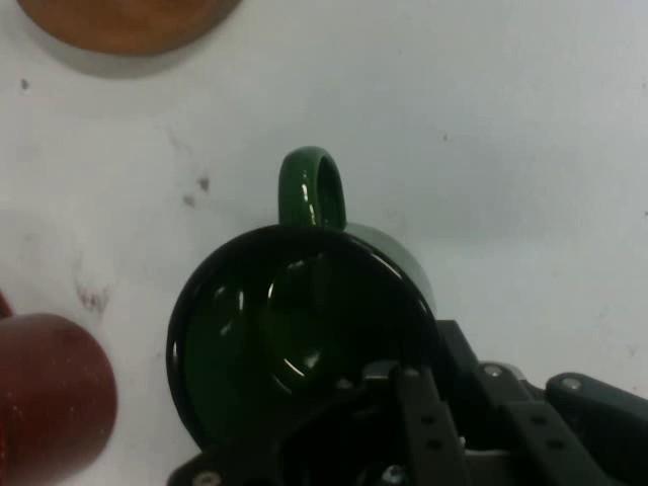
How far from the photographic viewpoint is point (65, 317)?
33.7 cm

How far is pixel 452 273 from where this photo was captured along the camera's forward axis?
28.6 cm

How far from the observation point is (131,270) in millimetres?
328

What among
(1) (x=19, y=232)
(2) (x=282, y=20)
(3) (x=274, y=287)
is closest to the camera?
(3) (x=274, y=287)

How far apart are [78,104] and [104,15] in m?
0.051

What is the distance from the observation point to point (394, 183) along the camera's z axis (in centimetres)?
29.3

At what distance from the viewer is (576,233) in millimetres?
272

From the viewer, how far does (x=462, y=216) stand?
28.5 cm

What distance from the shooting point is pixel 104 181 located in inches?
13.09

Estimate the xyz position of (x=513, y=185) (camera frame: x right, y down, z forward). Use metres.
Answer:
(0.086, -0.026, 0.279)

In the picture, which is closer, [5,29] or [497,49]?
[497,49]

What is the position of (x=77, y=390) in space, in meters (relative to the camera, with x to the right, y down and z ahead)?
(-0.119, 0.072, 0.299)

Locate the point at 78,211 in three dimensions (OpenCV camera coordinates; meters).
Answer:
(-0.134, -0.017, 0.336)

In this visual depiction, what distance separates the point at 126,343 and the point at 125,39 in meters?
0.158

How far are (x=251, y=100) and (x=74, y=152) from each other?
0.105m

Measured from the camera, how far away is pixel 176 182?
12.67 inches

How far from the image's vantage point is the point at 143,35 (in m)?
0.311

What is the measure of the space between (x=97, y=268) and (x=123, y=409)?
0.077m

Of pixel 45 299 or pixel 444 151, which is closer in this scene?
pixel 444 151

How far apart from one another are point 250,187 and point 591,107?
0.535 feet

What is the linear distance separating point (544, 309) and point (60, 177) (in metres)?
0.260

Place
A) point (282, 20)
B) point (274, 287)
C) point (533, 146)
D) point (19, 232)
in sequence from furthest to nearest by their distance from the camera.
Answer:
point (19, 232)
point (282, 20)
point (533, 146)
point (274, 287)
